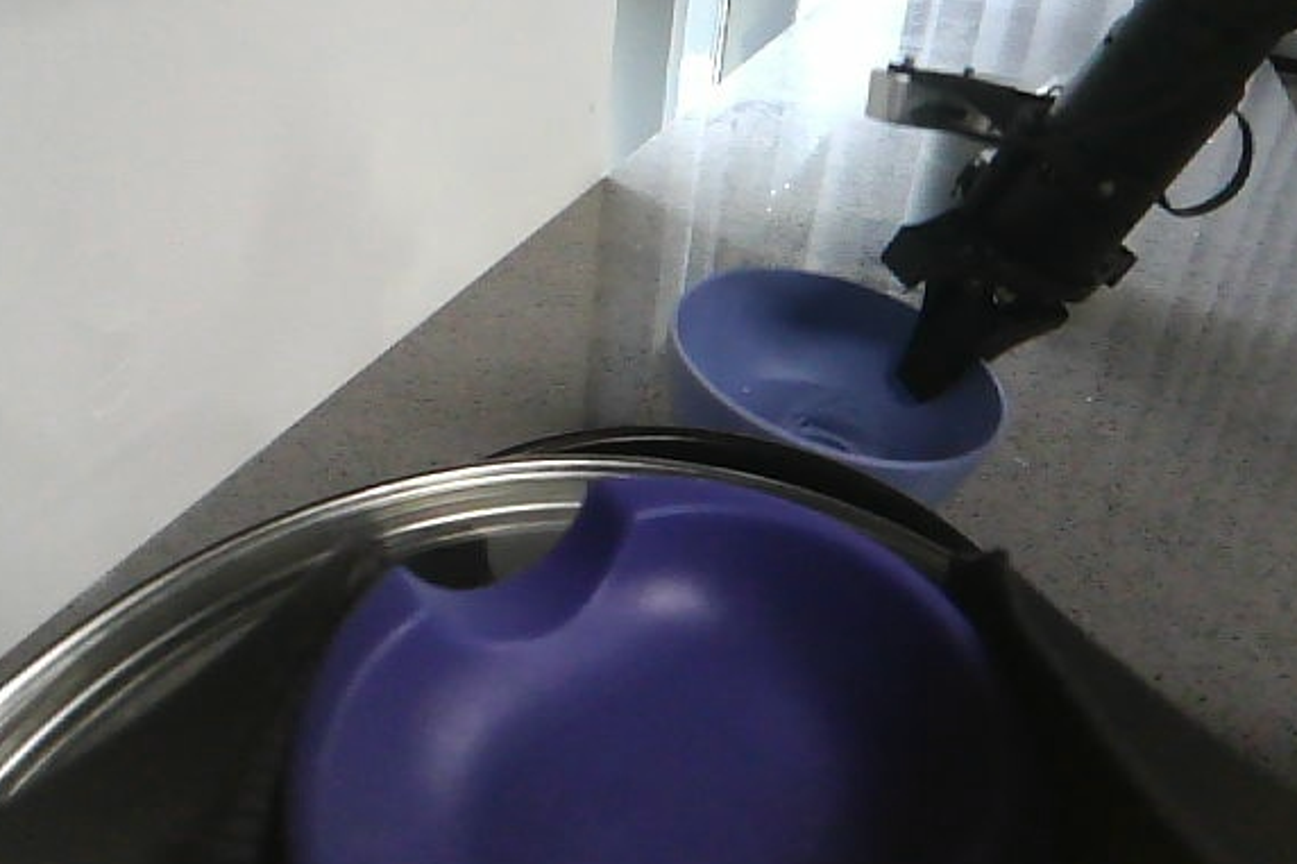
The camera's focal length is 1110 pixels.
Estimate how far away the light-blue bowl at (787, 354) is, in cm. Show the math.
Actual size ≈ 15.1 cm
Opposite edges: (673, 321), (998, 429)
Size in pixels = √((998 - 673)² + (429 - 321)²) = 342 px
Depth = focal length × actual size / size in pixels = 1110 × 15.1 / 342 = 49.0 cm
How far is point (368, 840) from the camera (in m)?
0.080
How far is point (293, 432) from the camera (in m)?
0.532
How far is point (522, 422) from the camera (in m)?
0.562
